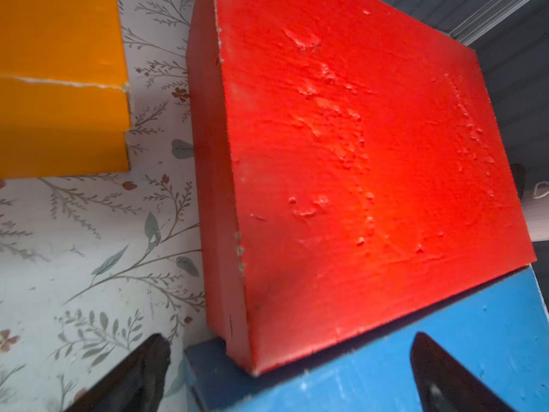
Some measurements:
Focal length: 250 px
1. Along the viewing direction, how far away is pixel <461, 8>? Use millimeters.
538 millimeters
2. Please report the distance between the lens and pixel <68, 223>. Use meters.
0.191 meters
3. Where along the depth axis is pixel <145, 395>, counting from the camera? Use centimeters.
8.6 centimeters
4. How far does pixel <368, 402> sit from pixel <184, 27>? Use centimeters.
33.7 centimeters
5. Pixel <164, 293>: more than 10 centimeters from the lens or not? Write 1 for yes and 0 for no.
1
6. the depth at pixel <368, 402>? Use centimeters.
13.3 centimeters
